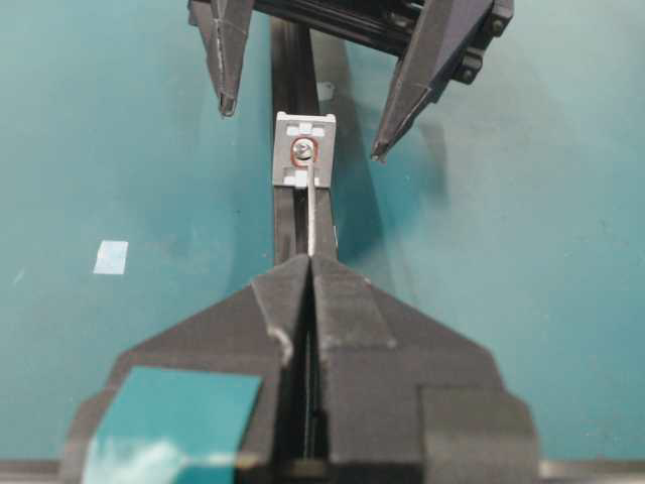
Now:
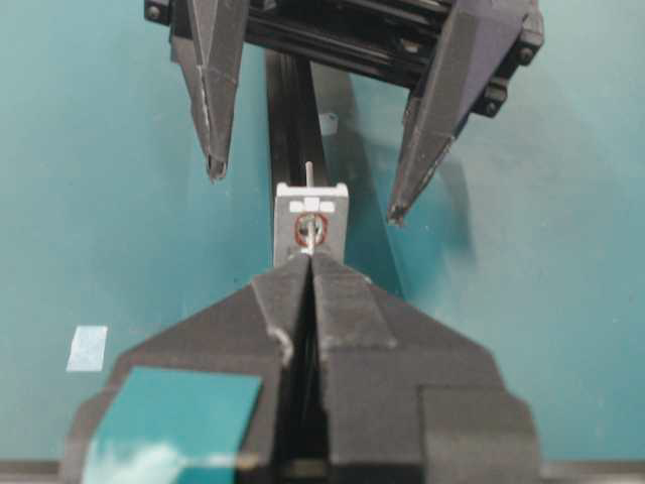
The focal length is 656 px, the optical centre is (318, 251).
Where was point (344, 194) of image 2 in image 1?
[332, 121]
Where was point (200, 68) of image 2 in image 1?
[216, 20]
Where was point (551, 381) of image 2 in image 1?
[507, 299]
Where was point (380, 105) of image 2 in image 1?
[372, 77]
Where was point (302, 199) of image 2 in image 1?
[298, 124]
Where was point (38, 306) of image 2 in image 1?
[68, 224]
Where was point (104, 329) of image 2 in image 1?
[125, 243]
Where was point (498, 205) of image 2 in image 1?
[472, 161]
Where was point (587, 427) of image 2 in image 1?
[535, 334]
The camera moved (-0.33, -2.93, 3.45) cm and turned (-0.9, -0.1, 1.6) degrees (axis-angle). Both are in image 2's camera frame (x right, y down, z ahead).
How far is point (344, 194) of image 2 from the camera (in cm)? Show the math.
In image 1: (332, 121)
Lens distortion: small
Corrected for the turn = (332, 121) rotated by (0.9, 0.1, -1.6) degrees = (329, 110)
Shift in y = 110 - 194 = -84 px
Pixels from centre = 110 - 251 = -141 px
Depth = (focal length * move down - pixels from centre * move ahead) / shift = (656 * (-2.93) - (-141) * 3.45) / (-84) = (-1922.08 - (-486.45)) / (-84) = -1435.63 / (-84) = 17.1 cm
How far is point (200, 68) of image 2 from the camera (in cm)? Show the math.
In image 1: (216, 20)
Lens distortion: small
Corrected for the turn = (216, 20) rotated by (0.9, 0.1, -1.6) degrees = (210, 11)
Shift in y = 11 - 68 = -57 px
Pixels from centre = 11 - 251 = -240 px
Depth = (focal length * move down - pixels from centre * move ahead) / shift = (656 * (-2.93) - (-240) * 3.45) / (-57) = (-1922.08 - (-828)) / (-57) = -1094.08 / (-57) = 19.2 cm
